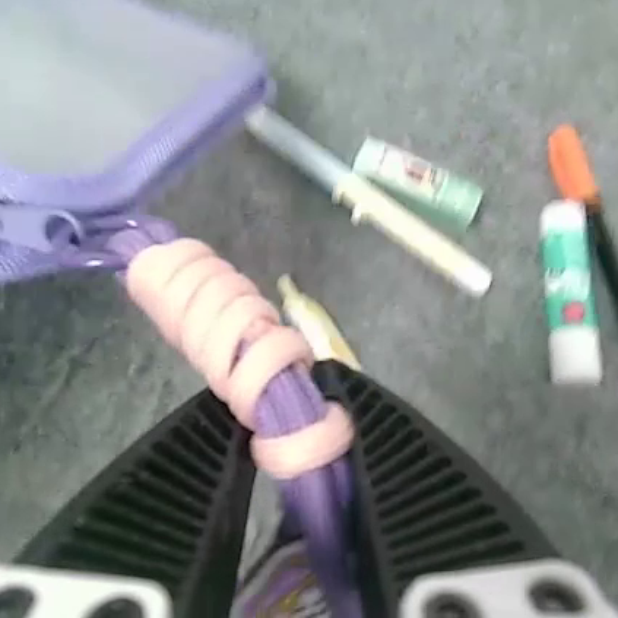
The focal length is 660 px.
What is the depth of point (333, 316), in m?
0.283
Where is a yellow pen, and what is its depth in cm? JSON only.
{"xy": [306, 314], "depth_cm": 27.2}
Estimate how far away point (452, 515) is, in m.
0.089
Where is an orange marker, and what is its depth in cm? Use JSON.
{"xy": [573, 176], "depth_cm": 31.8}
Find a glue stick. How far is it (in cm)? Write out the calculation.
Location: (563, 224)
Edges: (562, 200), (577, 385)
Span in pixels = sqrt((577 - 562)^2 + (385 - 200)^2) = 186 px
Actual span ≈ 8.5 cm
Depth = focal length * actual span / span in pixels = 660 * 8.5 / 186 = 30.2 cm
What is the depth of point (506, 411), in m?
0.275
